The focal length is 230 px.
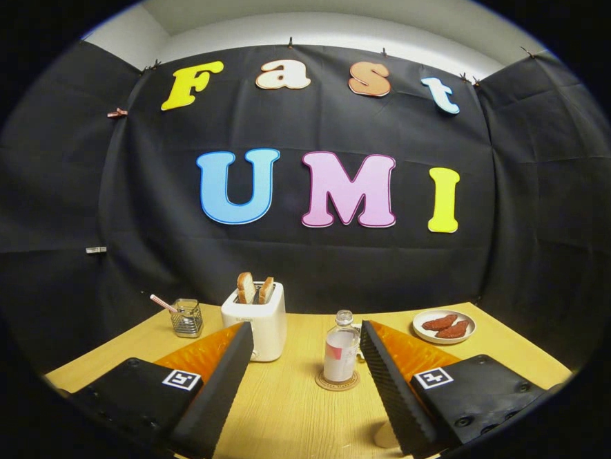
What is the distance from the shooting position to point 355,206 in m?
0.77

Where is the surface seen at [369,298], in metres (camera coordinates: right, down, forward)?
(0.236, 0.297, 0.784)

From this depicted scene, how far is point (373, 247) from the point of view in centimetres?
77.6

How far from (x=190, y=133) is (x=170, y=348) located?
84.6 cm

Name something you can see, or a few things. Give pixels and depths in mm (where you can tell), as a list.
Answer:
- black cloth wall [153, 216]: 726 mm
- clear bottle [341, 348]
- small wire-mesh holder [186, 317]
- white toaster [262, 323]: 395 mm
- white plate [444, 327]: 494 mm
- round cork coaster [337, 386]: 328 mm

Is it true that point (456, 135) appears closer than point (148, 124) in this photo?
No

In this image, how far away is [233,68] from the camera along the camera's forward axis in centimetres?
73.6

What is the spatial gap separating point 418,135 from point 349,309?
2.785 feet

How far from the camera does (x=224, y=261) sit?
0.76 meters

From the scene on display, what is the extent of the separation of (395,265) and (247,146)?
2.425ft

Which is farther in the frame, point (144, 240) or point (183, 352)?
point (144, 240)

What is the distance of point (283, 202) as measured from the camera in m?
0.76

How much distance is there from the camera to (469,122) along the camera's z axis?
2.620 feet

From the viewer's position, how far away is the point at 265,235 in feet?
2.50

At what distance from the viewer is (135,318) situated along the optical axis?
726mm

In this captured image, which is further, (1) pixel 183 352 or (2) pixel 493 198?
(2) pixel 493 198

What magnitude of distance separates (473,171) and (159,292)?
58.96 inches

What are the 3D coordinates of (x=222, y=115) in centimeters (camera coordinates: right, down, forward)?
(-33.0, -51.6, 74.2)
